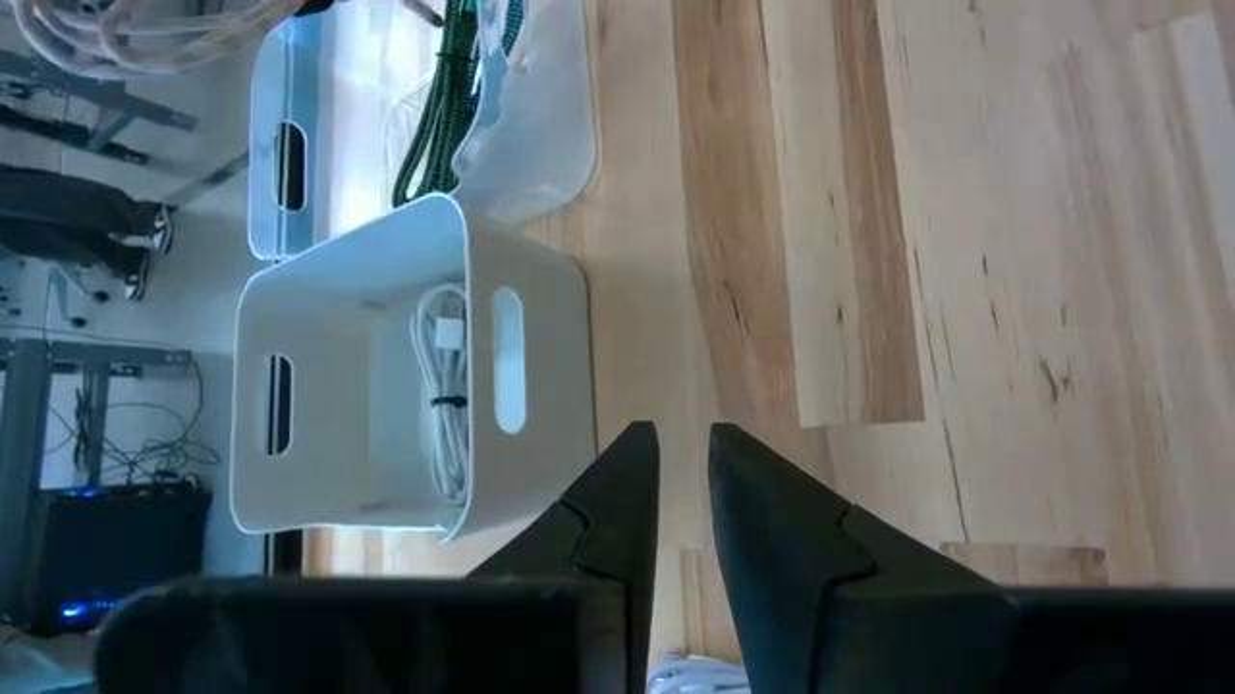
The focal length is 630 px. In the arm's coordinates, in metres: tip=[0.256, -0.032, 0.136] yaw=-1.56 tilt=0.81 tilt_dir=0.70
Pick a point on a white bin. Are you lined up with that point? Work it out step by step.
White bin: at (329, 305)
Spot straight below the gripper: (870, 485)
Gap right in the picture ≈ -0.294 m
Gap up in the picture ≈ 0.111 m
Picture right, in the arm's axes = (cos(yaw), sin(yaw)) = (cos(-1.56), sin(-1.56)) = (0.011, -1.000)
Picture up, in the arm's axes = (-sin(yaw), cos(yaw)) = (1.000, 0.011)
Move = gap right · picture right + gap up · picture up = -0.294 · (0.011, -1.000) + 0.111 · (1.000, 0.011) = (0.108, 0.295) m
Goal = tip + move = (0.256, -0.032) + (0.108, 0.295) = (0.364, 0.263) m
Length of the move = √(0.108² + 0.295²) = 0.314 m
Lined up (within 0.02 m)? 0.314 ≥ 0.02, so no
